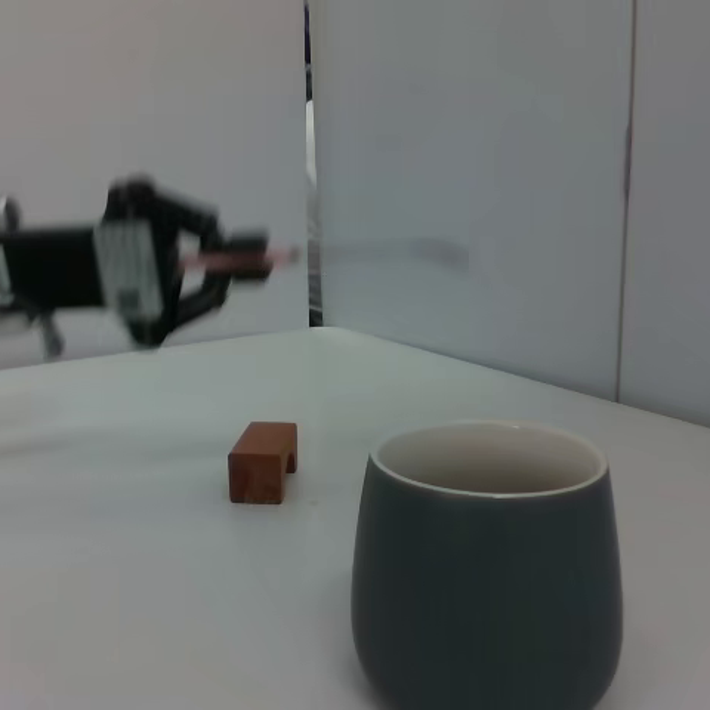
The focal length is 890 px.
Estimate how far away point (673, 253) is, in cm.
62.3
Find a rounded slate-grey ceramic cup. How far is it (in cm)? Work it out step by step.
Position in the image: (488, 573)
Edge pixels: (354, 565), (619, 565)
Apparent size = 619 - 354 = 265 px
Actual size ~ 8.7 cm
Distance from the camera = focal length * actual size / apparent size = 890 * 8.7 / 265 = 29.2 cm
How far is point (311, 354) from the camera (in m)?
0.886
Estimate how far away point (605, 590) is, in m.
0.288
